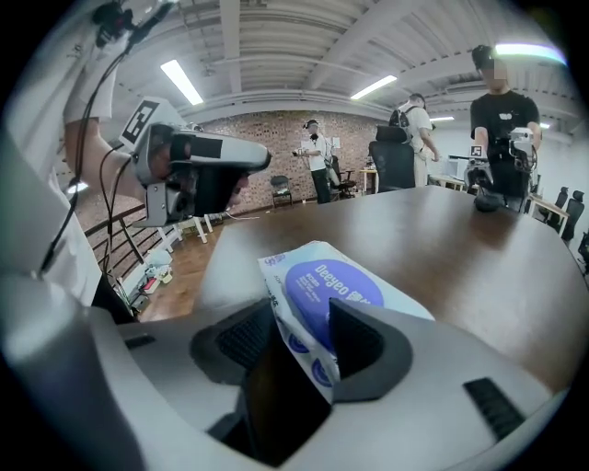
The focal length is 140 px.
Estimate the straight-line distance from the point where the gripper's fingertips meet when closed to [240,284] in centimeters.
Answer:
10.6

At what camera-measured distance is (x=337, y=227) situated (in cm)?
30.3

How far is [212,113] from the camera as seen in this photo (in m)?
2.292

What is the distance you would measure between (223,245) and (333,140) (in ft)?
13.587

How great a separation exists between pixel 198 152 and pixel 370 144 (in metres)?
1.395

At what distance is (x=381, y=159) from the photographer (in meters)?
1.028

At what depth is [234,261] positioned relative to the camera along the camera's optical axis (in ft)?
0.770

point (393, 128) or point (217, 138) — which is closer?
point (217, 138)

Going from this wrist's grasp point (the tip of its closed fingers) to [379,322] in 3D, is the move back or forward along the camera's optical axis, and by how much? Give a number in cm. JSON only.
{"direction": "back", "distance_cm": 4.6}

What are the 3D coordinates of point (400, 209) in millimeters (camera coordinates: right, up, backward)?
(312, 69, -355)

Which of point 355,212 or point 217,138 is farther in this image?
point 355,212

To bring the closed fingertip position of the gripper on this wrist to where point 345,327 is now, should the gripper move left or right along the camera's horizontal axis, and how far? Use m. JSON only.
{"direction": "right", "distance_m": 0.038}

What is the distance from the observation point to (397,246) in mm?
207

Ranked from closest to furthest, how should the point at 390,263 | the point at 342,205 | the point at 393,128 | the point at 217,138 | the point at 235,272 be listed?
1. the point at 217,138
2. the point at 390,263
3. the point at 235,272
4. the point at 342,205
5. the point at 393,128

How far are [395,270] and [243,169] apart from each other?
0.224 m

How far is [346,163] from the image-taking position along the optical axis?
12.069ft

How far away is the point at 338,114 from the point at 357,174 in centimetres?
182.2

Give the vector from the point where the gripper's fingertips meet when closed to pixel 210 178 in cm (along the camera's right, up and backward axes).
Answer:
(-9.6, 11.7, -4.0)

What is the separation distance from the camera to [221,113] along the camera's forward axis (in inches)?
92.61

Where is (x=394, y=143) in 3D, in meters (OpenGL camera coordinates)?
(0.908, 0.827, -0.998)

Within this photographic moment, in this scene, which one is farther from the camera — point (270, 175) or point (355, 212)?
point (270, 175)

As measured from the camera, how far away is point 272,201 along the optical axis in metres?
3.540

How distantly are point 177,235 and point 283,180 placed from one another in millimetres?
2766

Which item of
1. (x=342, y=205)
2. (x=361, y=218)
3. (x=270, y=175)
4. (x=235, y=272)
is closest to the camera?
(x=235, y=272)

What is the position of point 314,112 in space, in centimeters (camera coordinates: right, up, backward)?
(47.4, 308.8, -292.5)

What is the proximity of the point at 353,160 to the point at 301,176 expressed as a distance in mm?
1722

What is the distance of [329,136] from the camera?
3269mm
